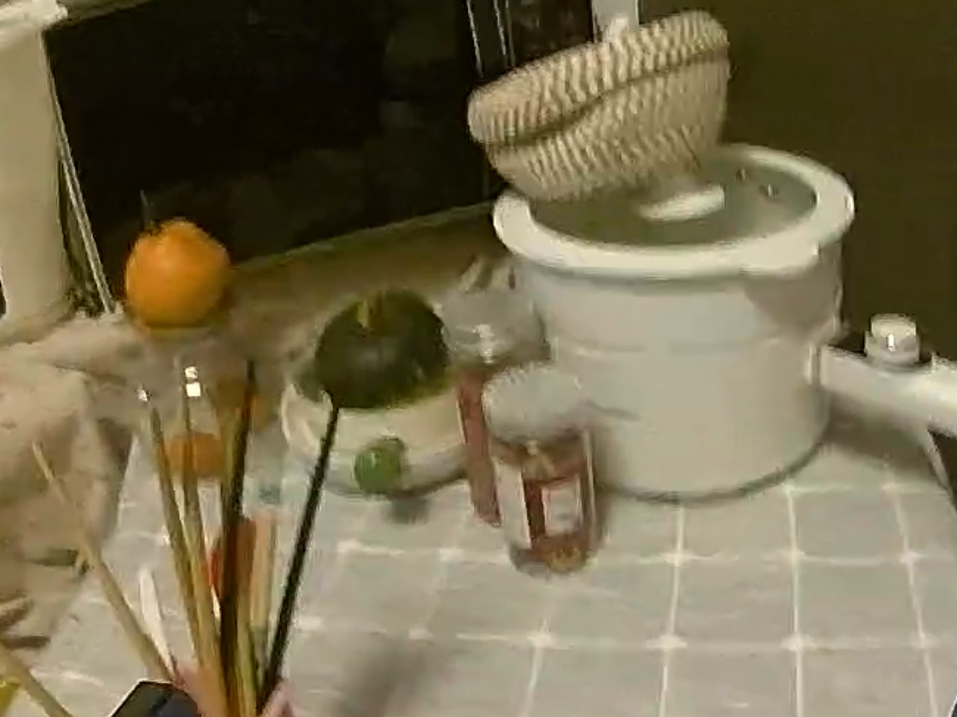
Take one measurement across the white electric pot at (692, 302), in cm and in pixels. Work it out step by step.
True size ≈ 19.8 cm
Opposite edges: (811, 160), (817, 442)
Size in the image = √((817 - 811)² + (442 - 160)²) = 282 px
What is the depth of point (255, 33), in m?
0.618
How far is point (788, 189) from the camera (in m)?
0.590
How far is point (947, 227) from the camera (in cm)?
65.5
